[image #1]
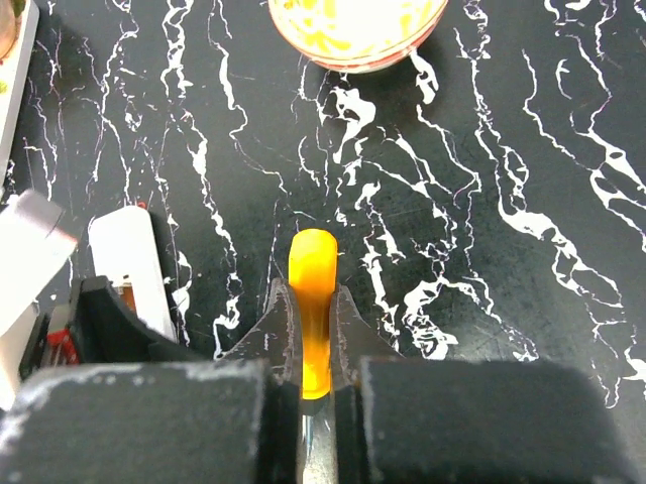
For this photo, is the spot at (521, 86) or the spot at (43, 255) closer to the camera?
The spot at (43, 255)
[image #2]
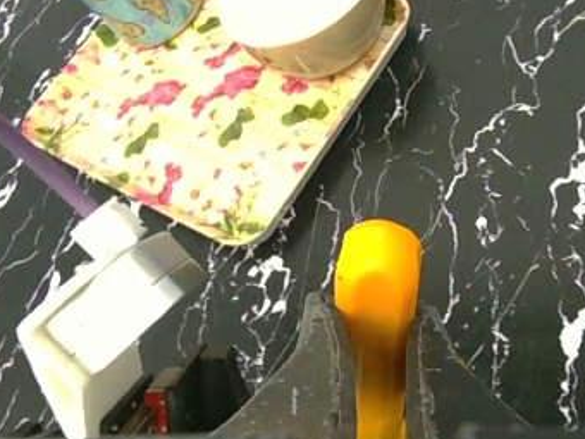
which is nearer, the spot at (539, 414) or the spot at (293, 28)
The spot at (539, 414)
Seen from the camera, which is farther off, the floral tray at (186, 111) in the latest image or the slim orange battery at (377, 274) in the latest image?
The floral tray
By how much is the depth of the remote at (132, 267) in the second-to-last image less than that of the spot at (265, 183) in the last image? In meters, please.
0.175 m
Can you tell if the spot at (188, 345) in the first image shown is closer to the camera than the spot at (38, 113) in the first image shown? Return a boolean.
True
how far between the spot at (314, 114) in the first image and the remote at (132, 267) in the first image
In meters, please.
0.173 m
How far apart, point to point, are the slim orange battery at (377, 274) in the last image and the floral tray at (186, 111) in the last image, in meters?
0.438 m
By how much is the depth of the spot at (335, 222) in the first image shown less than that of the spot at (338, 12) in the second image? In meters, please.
0.144 m
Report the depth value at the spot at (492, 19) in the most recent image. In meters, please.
0.443 m
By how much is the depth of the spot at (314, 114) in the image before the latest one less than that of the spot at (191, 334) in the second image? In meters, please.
0.144 m
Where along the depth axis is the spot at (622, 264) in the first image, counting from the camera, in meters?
0.227 m
